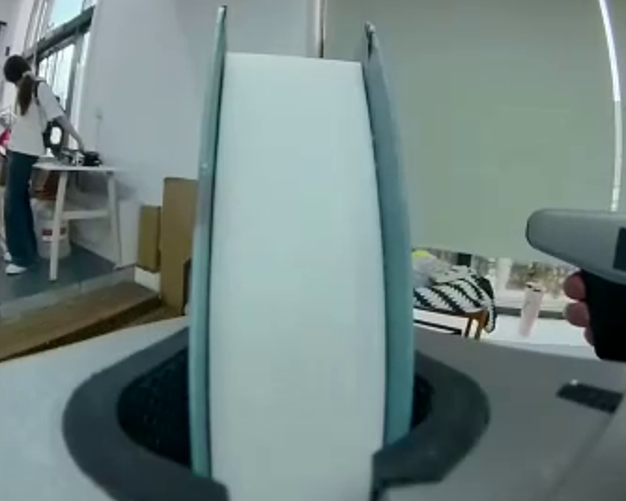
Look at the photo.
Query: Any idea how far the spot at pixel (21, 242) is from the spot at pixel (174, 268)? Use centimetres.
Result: Approx. 111.9cm.
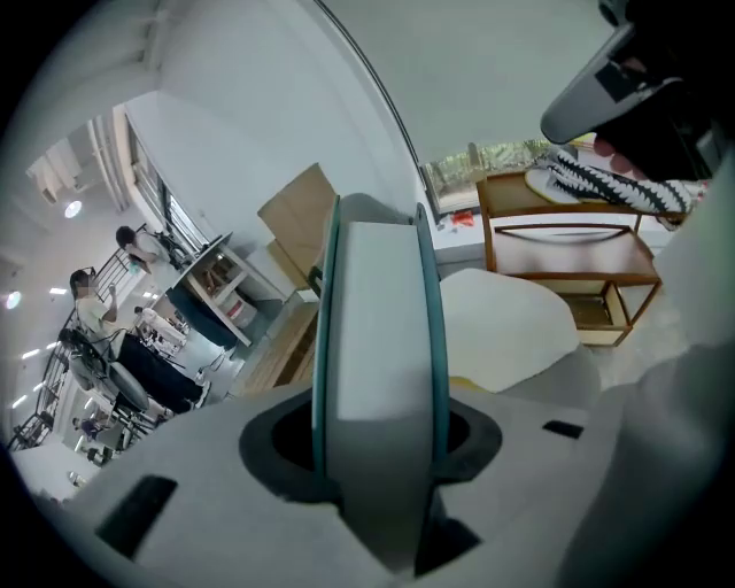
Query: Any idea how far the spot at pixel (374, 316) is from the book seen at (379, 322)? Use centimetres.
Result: Approx. 0.3cm.
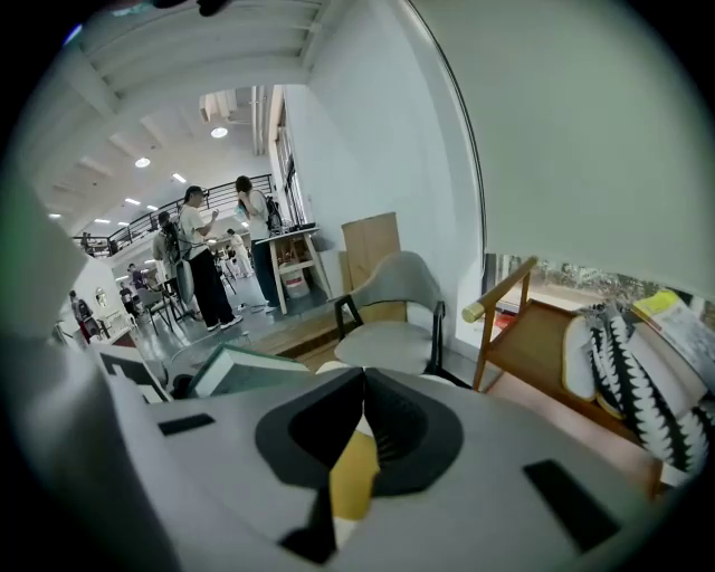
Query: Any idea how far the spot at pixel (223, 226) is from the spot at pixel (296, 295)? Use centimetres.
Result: Approx. 557.0cm.
